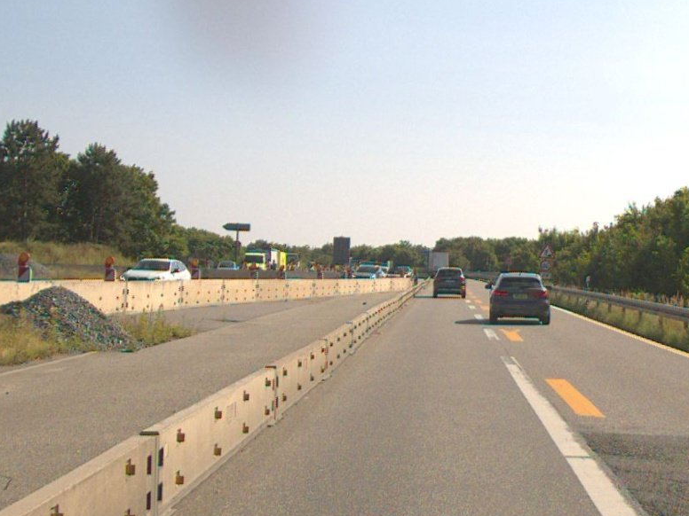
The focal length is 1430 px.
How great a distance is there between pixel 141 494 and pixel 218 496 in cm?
162

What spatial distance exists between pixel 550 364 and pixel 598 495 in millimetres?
14060

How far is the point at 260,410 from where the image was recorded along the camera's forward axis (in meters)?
13.2

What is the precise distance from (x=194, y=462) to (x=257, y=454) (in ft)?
6.74

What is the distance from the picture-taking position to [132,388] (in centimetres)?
1807

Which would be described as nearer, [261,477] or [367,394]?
[261,477]

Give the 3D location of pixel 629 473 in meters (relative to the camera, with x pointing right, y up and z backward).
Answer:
(2.17, -1.56, -10.75)

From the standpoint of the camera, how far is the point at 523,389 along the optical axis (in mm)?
18359

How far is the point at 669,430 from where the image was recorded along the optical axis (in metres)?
14.0

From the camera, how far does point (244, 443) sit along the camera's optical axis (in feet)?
39.8

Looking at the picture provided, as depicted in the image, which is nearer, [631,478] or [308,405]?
[631,478]

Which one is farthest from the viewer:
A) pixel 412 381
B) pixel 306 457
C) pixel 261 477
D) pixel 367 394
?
pixel 412 381

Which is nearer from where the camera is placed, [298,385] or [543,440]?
[543,440]

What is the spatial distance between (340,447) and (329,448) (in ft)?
0.29

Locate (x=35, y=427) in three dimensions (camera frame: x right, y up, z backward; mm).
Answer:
(-2850, -1509, -13686)

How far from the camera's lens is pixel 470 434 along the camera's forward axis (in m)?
13.2

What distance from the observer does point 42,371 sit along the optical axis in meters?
20.8

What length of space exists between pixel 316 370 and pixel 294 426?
4667 mm

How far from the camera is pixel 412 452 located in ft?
39.2

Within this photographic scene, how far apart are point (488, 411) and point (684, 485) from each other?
5389 millimetres

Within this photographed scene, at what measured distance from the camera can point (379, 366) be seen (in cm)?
2269

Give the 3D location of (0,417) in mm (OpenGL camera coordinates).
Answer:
(-3345, -1493, -14472)

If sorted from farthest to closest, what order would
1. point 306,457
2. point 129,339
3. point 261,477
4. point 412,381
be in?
point 129,339 > point 412,381 > point 306,457 > point 261,477
